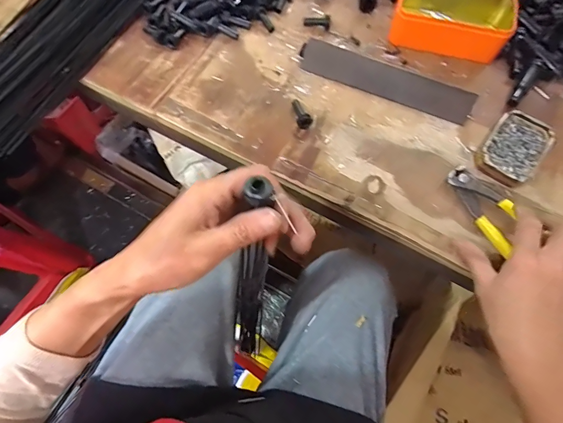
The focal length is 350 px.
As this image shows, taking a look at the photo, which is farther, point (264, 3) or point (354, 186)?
point (264, 3)

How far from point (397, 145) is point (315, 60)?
6.01 inches

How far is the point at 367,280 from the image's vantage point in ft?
1.636

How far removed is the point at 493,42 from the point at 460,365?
69.6 centimetres

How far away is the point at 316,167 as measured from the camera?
1.358ft

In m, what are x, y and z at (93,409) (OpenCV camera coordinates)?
(-0.227, 0.240, 0.428)

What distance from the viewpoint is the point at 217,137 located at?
1.404ft

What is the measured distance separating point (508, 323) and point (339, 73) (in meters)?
0.337

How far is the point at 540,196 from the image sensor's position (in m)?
0.400

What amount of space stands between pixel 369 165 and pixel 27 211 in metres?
1.186

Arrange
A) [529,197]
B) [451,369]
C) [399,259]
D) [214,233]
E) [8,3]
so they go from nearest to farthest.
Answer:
[214,233] → [529,197] → [8,3] → [451,369] → [399,259]

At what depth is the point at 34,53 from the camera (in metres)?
0.440

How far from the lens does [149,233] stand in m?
0.247

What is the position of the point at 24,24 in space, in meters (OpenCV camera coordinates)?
(-0.329, -0.239, 0.454)

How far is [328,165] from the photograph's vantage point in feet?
1.360

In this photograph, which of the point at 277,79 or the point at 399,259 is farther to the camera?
the point at 399,259

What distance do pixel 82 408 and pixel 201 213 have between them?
1.182 ft

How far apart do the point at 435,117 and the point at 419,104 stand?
0.025 metres

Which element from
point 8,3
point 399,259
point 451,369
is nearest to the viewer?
point 8,3

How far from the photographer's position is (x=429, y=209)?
15.59 inches

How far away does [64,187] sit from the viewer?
1.167m

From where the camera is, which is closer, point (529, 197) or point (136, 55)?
point (529, 197)

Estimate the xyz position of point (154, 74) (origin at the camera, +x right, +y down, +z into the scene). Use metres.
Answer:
(-0.166, -0.179, 0.460)
